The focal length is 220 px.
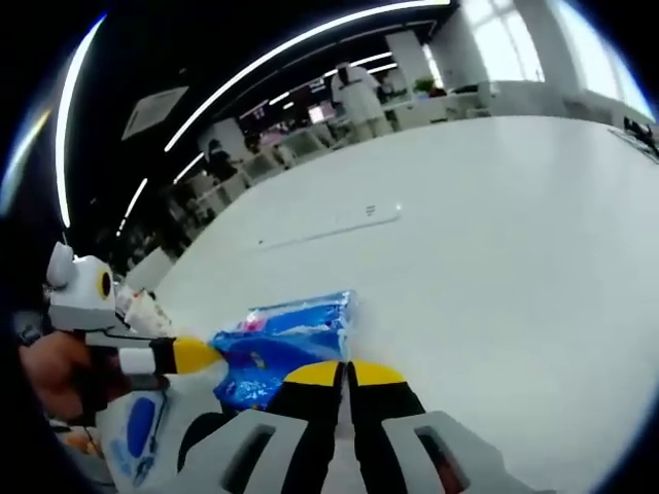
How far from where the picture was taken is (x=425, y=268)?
202 mm

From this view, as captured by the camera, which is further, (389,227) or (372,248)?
(389,227)

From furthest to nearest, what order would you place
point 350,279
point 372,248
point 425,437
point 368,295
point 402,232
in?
point 402,232 > point 372,248 > point 350,279 > point 368,295 > point 425,437

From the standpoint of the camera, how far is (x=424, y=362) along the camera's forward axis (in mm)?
110

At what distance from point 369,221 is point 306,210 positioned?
0.17m

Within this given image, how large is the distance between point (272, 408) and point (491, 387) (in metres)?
0.11

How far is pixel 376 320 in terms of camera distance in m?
0.15

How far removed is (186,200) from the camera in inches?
135.18

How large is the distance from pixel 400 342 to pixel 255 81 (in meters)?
4.51

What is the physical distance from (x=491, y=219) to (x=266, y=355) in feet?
1.13

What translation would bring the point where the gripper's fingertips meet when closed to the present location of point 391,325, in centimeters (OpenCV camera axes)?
(2.4, -0.9, 1.4)

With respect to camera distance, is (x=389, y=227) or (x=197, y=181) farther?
(x=197, y=181)

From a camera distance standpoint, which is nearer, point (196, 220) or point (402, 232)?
point (402, 232)

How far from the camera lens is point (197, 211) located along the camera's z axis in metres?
3.54

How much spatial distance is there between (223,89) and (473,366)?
4399mm

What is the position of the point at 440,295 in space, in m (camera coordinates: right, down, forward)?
(0.082, 0.030, 0.163)

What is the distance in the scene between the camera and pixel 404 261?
219 mm

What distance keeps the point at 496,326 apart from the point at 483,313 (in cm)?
1.7

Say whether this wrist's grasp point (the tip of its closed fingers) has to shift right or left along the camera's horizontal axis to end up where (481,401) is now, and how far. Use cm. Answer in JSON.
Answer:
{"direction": "right", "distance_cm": 6.2}

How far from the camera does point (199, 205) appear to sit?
3453 mm

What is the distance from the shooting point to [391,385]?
0.266 ft

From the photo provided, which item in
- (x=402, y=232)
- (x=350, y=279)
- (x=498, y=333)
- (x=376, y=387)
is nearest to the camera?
(x=376, y=387)

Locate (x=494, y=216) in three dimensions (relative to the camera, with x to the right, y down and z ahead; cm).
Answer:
(24.7, -6.7, 28.1)

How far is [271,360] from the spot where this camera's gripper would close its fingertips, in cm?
6.6

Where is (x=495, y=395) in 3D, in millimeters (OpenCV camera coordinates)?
(84, 74, 77)

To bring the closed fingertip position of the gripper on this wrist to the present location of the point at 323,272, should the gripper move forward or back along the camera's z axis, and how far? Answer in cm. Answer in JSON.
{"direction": "forward", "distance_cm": 9.1}

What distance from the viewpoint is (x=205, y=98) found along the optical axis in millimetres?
2528
